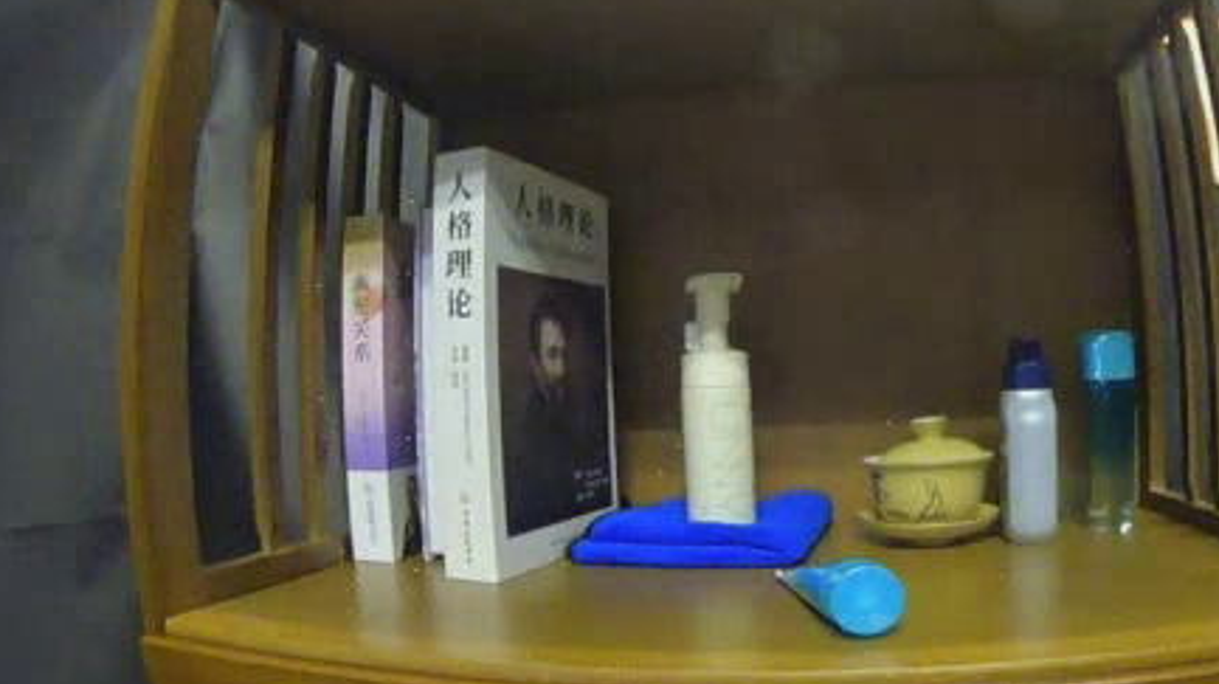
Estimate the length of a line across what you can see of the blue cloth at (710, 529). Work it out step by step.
Physical size ≈ 14.1 cm
Edges: (586, 529), (826, 529)
Size in the image = 826 − 586 = 240 px
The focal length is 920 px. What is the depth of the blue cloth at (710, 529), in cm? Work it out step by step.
Distance = focal length × physical size / size in the image = 920 × 14.1 / 240 = 54.0 cm
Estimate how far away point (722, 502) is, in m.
0.566
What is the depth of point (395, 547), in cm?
52.3
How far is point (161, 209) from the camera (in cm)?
35.6
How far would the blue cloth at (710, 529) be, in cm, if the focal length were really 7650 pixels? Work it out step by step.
Distance = focal length × physical size / size in the image = 7650 × 14.1 / 240 = 449.4 cm
